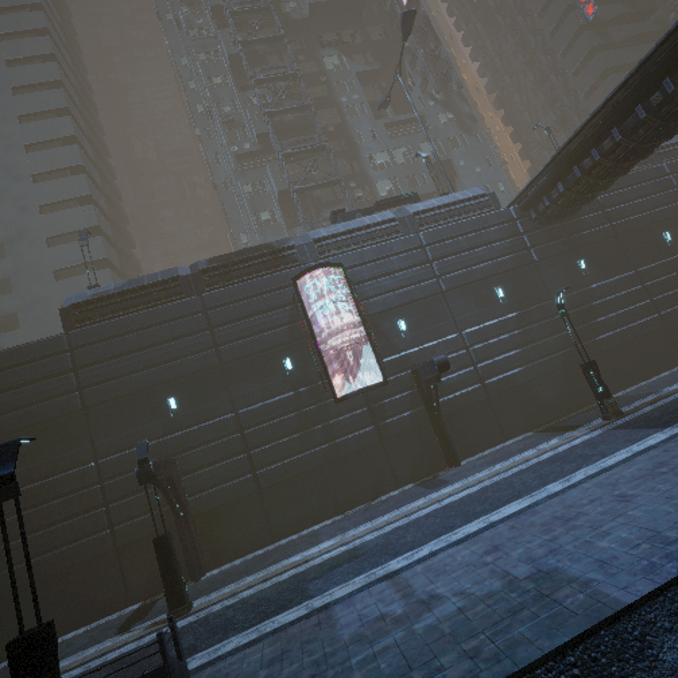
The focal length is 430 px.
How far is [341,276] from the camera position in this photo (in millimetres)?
22392

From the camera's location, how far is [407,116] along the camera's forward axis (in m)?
42.3

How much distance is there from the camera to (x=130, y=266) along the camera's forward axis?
149 feet

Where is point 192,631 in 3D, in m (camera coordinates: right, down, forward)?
(-3.99, 7.98, 12.53)

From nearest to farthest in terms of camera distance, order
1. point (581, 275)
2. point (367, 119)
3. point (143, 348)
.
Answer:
point (143, 348) → point (581, 275) → point (367, 119)

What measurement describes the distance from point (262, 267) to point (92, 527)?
13.5 m

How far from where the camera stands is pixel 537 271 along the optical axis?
2399 cm

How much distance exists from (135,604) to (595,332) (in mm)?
25459

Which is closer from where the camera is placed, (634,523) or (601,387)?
(634,523)

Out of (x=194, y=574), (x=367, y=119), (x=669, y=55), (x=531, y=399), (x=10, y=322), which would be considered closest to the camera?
(x=669, y=55)

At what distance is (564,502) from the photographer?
10.9 m

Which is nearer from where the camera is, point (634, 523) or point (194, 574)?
point (634, 523)

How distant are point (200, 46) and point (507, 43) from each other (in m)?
40.5

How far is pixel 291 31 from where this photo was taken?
42858 mm

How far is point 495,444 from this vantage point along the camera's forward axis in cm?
2153

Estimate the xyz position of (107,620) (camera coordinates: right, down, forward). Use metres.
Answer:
(-8.80, 10.70, 17.61)

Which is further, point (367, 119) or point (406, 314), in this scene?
point (367, 119)

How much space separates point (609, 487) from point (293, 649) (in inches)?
323

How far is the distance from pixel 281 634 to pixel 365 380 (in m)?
12.5

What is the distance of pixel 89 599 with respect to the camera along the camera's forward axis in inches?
724

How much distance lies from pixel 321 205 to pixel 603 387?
27093 mm

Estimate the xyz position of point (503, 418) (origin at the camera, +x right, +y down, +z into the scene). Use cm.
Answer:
(845, 401, 2186)

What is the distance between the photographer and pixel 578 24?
4459 centimetres
